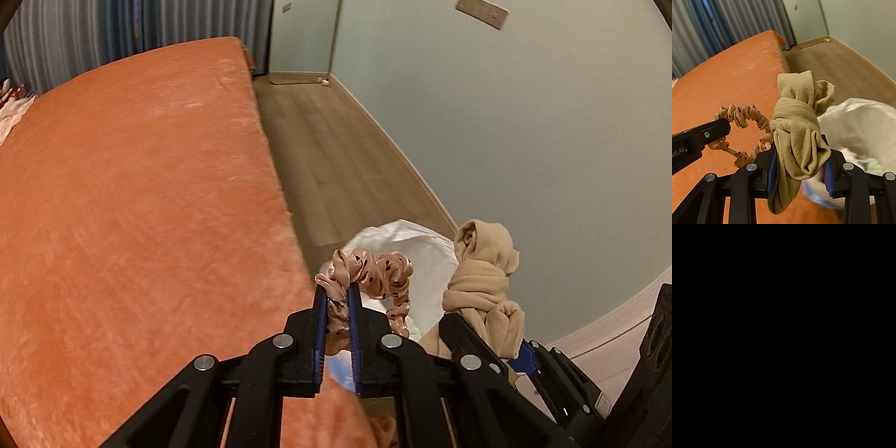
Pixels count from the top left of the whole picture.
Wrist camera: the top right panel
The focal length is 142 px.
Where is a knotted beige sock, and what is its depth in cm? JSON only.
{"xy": [796, 130], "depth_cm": 8.9}
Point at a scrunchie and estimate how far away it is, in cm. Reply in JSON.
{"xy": [744, 116], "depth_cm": 13.4}
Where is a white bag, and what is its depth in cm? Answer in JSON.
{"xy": [874, 127], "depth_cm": 35.0}
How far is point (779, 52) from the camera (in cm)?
85.9
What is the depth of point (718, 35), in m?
1.570
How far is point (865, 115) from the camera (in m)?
0.346
